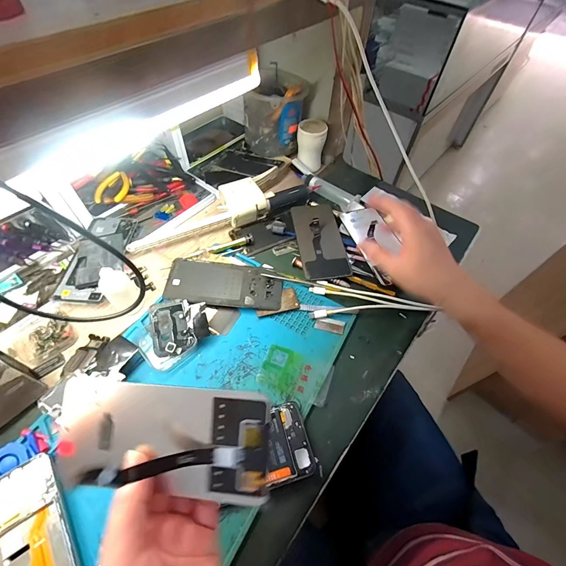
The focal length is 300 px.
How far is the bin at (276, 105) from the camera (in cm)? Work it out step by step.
Edges: (275, 64), (275, 158)
Actual size ≈ 18.3 cm
Size in the image = 158 - 64 = 94 px
Depth = focal length × actual size / size in the image = 300 × 18.3 / 94 = 58.4 cm
